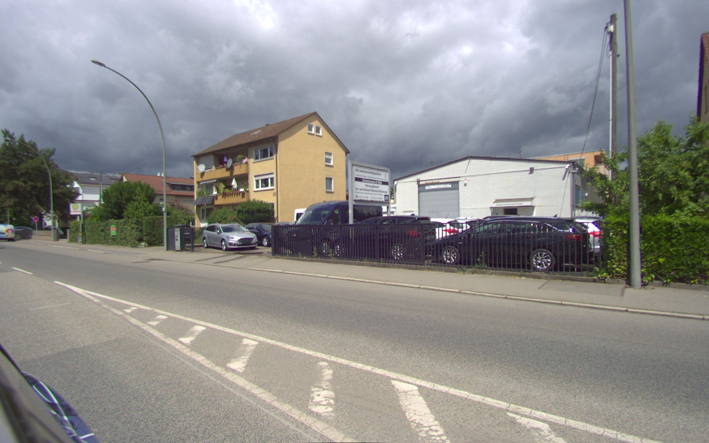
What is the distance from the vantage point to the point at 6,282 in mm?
10425

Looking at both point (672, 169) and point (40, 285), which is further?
point (40, 285)

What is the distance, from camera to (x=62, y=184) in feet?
150

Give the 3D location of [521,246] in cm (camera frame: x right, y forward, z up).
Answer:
(470, 1005, -71)

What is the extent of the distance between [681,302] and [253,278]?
31.7 feet

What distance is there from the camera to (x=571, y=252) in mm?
9536

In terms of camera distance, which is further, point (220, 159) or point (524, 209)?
point (220, 159)

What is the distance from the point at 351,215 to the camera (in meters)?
13.6

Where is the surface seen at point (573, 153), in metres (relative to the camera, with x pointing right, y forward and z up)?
(29.97, 49.22, 8.70)

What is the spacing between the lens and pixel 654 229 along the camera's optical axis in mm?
7780

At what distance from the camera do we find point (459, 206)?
31.9 m

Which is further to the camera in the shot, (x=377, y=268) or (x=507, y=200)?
(x=507, y=200)

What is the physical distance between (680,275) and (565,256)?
2.28 meters

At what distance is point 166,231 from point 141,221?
4.61 metres

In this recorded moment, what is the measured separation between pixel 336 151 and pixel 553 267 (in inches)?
1263

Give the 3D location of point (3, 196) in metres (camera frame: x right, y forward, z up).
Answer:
(-40.07, 42.69, 2.70)

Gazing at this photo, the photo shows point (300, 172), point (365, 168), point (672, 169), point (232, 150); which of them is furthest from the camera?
point (232, 150)

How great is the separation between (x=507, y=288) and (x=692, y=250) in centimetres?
358

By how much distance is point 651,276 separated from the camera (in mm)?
7885

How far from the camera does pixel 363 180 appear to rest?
14.2 metres

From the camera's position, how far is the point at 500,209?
29765 mm

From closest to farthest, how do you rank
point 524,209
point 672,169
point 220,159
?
point 672,169 < point 524,209 < point 220,159

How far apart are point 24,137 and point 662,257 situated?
60534mm
